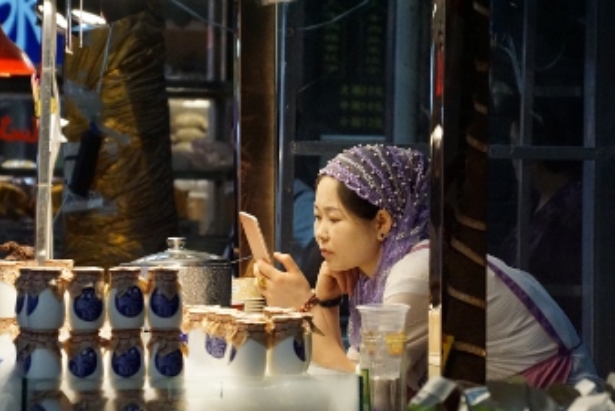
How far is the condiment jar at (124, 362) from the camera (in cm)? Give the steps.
Edges: (126, 329), (126, 389)
Real size across the line of sight ≈ 10.5 cm
Size in pixels = 389 - 329 = 60 px
Focal length ≈ 3630 px
Depth = focal length × real size / size in pixels = 3630 × 10.5 / 60 = 635.2 cm
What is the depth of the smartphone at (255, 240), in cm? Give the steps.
Edges: (245, 212), (263, 260)
Real size across the line of sight ≈ 9.4 cm
Size in pixels = √((263 - 245)² + (260 - 212)²) = 51 px
Depth = focal length × real size / size in pixels = 3630 × 9.4 / 51 = 669.1 cm
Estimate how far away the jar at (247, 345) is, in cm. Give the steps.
Edges: (249, 314), (246, 376)
Real size across the line of sight ≈ 11.1 cm
Size in pixels = √((249 - 246)² + (376 - 314)²) = 62 px
Depth = focal length × real size / size in pixels = 3630 × 11.1 / 62 = 649.9 cm
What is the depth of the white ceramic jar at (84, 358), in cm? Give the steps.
Edges: (84, 333), (85, 390)
Real size across the line of sight ≈ 10.2 cm
Size in pixels = √((85 - 84)² + (390 - 333)²) = 57 px
Depth = focal length × real size / size in pixels = 3630 × 10.2 / 57 = 649.6 cm
